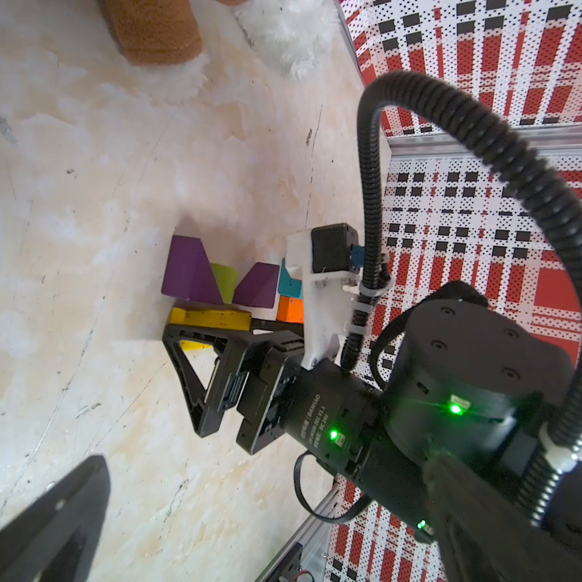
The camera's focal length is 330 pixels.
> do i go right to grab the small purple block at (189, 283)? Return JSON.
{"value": false}
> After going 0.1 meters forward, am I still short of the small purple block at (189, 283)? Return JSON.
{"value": true}
